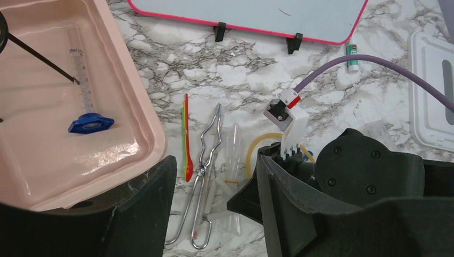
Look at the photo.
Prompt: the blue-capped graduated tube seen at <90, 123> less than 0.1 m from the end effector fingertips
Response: No.

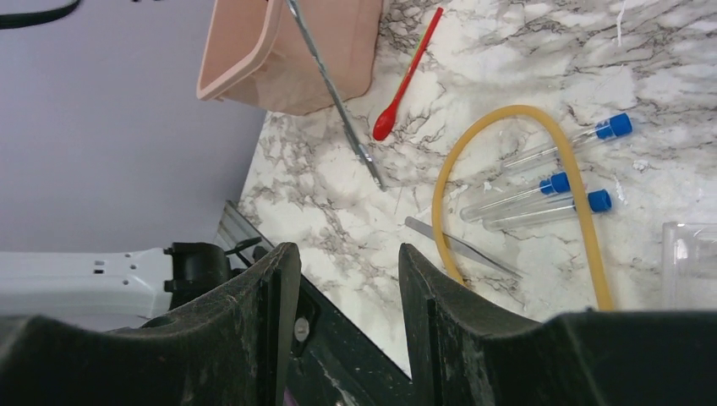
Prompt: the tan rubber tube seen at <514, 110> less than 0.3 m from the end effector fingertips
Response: Yes.

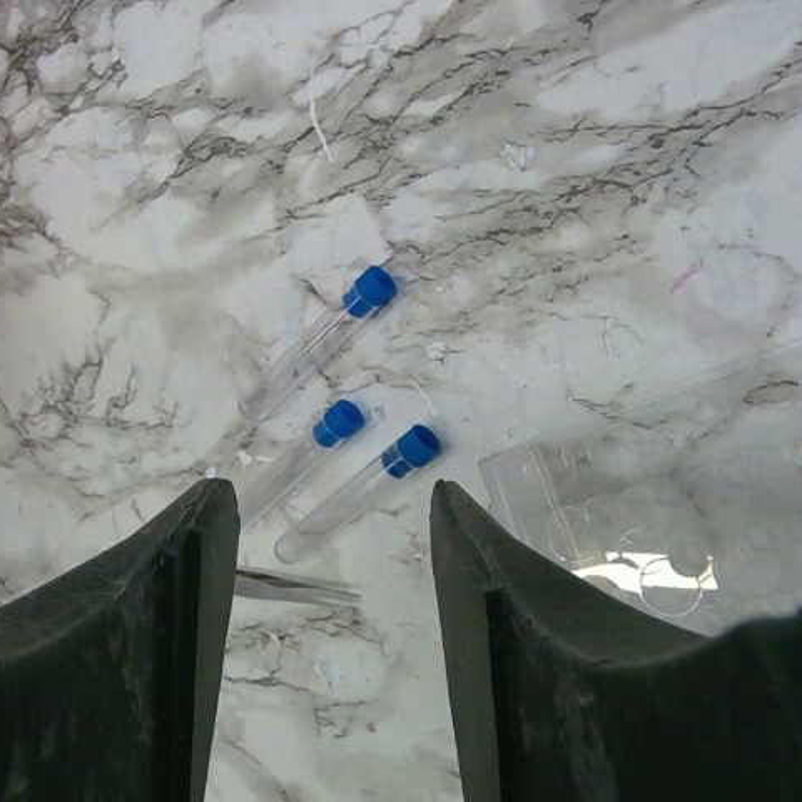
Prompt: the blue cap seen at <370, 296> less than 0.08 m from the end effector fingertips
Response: No.

